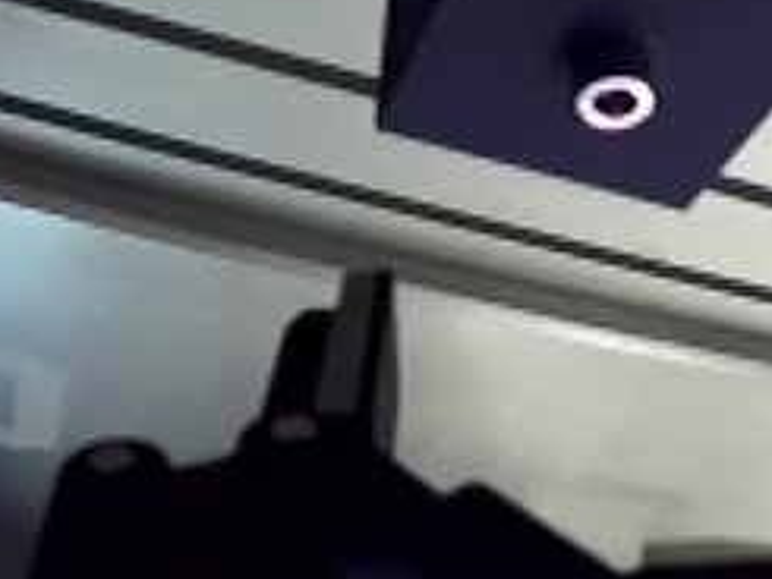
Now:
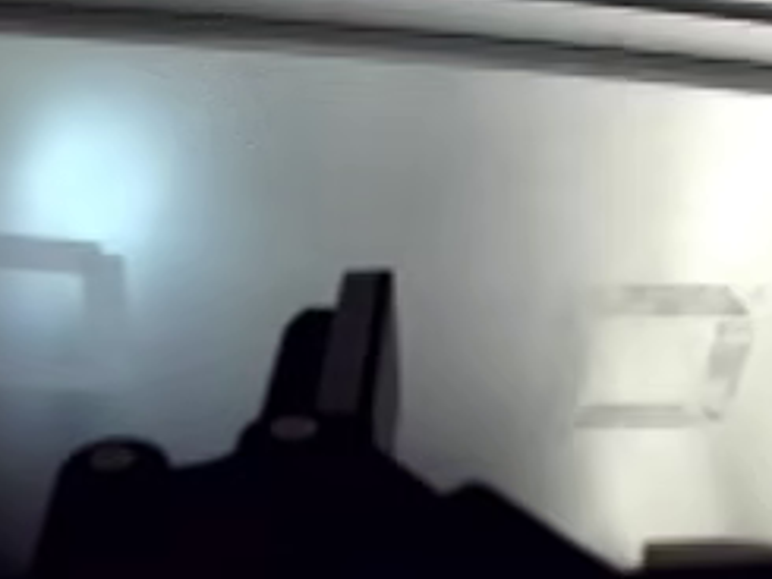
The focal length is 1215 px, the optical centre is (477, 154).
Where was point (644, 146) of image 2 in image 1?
[647, 390]
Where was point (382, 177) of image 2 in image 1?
hidden
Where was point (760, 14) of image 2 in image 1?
out of view
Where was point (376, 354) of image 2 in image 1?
on the gripper
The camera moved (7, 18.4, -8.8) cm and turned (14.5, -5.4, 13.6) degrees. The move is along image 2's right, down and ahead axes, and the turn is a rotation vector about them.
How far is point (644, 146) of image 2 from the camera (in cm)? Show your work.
In image 1: (647, 390)
Lens distortion: small
Corrected for the turn = (647, 390) rotated by (-14.5, 5.4, -13.6) degrees = (880, 671)
Parallax in y = 671 − 146 = 525 px
Pixels from centre = 671 − 154 = 517 px
Depth = (focal length × move down − pixels from centre × move ahead) ÷ parallax = (1215 × 18.4 − 517 × (-8.8)) ÷ 525 = (22356 − (-4549.6)) ÷ 525 = 26905.6 ÷ 525 = 51.2 cm
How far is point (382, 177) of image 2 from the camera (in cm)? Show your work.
In image 1: hidden, so can't triangulate
Estimated depth ≈ 50.5 cm
